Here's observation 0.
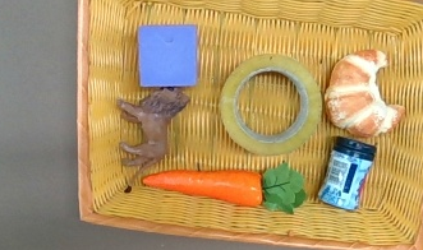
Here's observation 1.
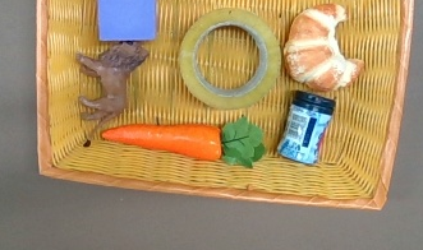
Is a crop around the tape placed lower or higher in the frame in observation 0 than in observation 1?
lower
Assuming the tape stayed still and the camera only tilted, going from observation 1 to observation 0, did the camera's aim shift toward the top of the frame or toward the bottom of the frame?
toward the top of the frame
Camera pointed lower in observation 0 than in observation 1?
no
